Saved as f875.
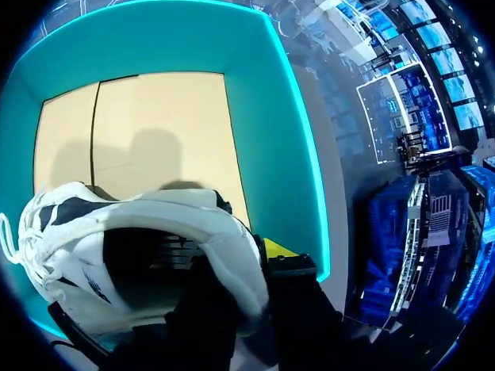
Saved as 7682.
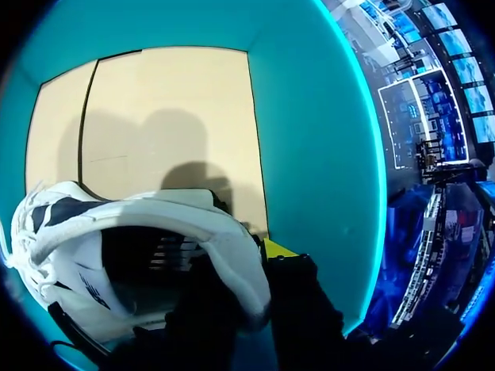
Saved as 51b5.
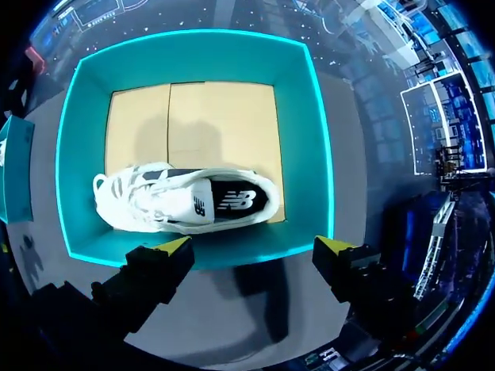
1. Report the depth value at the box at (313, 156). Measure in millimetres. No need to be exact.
218 mm
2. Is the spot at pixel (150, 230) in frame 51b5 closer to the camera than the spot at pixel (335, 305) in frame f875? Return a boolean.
True
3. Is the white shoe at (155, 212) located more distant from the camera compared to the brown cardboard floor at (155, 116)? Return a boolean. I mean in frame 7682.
False
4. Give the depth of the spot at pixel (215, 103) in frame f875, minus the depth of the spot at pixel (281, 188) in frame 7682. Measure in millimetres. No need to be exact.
77 mm
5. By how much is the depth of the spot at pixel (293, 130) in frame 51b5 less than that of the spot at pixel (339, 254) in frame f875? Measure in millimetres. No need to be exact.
93 mm
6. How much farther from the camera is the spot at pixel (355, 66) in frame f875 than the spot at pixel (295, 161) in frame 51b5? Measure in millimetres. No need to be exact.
2488 mm
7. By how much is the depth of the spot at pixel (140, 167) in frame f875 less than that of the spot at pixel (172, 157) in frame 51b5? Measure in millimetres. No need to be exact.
91 mm
